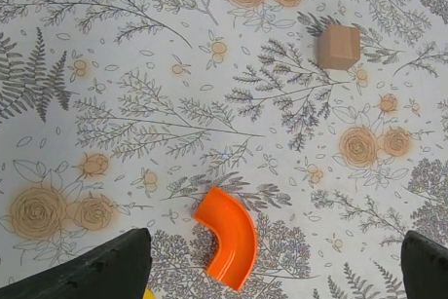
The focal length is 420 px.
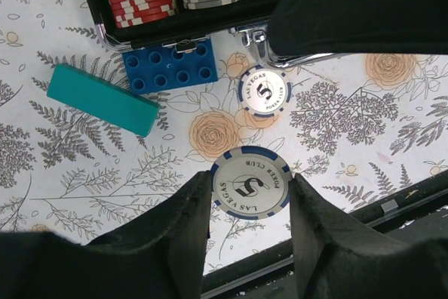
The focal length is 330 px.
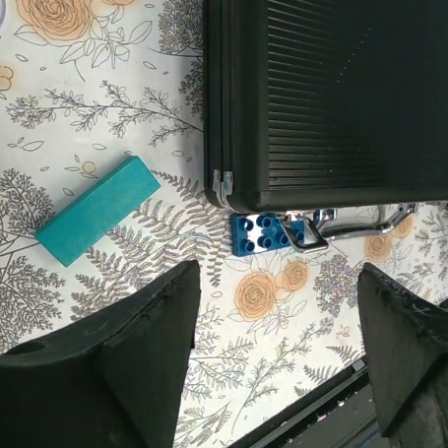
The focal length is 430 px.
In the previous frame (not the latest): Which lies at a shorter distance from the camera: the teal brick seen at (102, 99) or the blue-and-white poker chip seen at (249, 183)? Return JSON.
{"value": "blue-and-white poker chip"}

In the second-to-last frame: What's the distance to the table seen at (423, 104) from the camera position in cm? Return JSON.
{"value_cm": 25.8}

